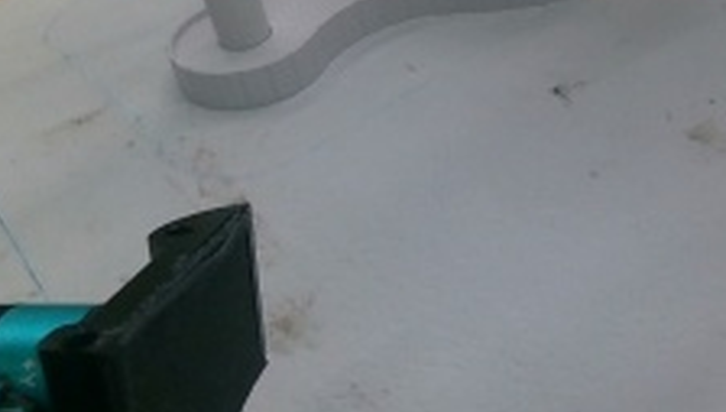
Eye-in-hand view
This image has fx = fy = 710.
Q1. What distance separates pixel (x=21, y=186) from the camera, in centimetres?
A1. roughly 26.0 cm

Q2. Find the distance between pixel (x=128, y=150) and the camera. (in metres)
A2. roughly 0.265 m

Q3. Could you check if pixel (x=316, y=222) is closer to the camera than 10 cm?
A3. no

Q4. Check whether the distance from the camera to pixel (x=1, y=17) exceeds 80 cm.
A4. no

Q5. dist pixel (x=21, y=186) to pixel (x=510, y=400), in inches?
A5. roughly 7.3 in

